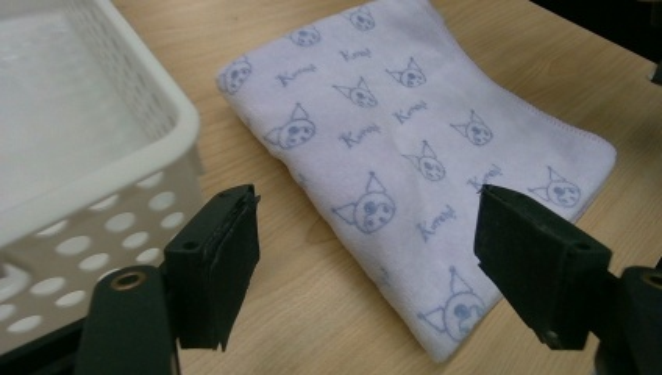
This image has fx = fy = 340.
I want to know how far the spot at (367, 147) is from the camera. roughly 178 millimetres
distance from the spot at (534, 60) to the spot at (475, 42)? roughly 56 millimetres
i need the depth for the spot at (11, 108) roughly 210 millimetres
